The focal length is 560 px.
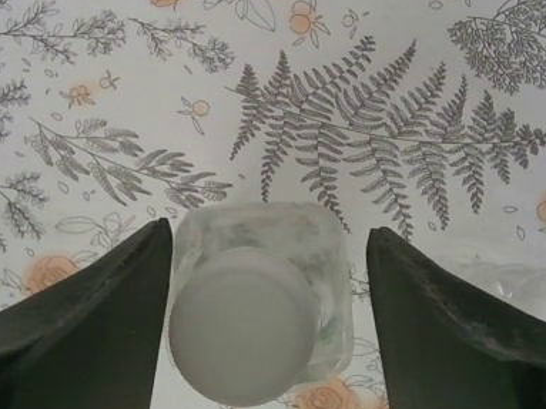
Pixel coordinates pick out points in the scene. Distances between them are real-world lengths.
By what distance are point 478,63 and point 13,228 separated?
25.2cm

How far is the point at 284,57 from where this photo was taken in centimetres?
28.3

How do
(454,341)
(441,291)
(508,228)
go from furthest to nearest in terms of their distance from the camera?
(508,228)
(441,291)
(454,341)

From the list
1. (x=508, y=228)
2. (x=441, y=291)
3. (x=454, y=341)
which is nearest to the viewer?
(x=454, y=341)

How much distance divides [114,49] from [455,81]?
0.176m

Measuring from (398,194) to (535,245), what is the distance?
0.071 metres

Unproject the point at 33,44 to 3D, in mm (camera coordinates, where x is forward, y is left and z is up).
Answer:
(291, 127, 85)

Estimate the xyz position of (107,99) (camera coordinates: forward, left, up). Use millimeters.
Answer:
(288, 86, 55)

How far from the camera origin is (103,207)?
0.941 feet

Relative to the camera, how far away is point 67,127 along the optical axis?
11.37 inches

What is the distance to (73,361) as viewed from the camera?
0.263 feet

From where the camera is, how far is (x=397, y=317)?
0.382ft

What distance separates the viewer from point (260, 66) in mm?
284

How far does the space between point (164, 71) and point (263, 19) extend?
0.190ft

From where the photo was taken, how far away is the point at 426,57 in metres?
0.279

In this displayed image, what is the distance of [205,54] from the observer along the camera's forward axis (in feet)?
0.937

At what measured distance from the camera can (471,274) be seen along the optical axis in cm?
27.5

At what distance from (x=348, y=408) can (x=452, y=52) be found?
18.4 centimetres

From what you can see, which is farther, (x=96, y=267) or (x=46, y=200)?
(x=46, y=200)

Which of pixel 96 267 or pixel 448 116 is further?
pixel 448 116

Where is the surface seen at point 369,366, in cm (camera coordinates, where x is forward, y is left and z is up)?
(27.7, -4.7, -7.8)

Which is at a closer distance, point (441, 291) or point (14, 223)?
point (441, 291)

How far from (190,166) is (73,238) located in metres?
0.070
